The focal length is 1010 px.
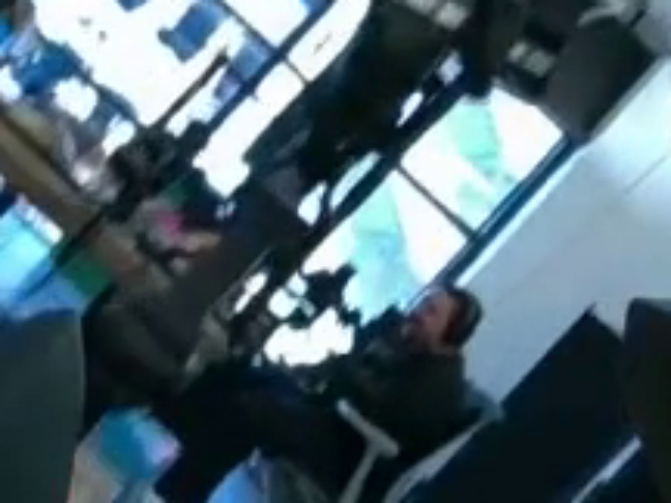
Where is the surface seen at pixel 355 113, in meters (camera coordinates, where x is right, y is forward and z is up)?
(0.013, 0.692, 0.096)

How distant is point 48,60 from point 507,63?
3.253 m

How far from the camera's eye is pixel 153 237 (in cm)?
212.5

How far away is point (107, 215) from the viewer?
205.3cm

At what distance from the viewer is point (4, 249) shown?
2.521m

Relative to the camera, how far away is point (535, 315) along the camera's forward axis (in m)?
4.080

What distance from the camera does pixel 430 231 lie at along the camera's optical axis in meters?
3.980

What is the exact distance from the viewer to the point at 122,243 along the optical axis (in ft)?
6.675

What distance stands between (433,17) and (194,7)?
328.8 centimetres

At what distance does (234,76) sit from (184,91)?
0.200 meters

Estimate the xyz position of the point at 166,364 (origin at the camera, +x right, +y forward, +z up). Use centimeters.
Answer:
(-12.6, 74.5, -8.3)

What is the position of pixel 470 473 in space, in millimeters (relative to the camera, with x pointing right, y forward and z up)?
(366, 2872, -610)

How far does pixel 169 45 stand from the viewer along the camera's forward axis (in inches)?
145.97

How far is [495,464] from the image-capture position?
2883 mm

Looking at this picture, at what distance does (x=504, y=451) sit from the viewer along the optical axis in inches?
114.01
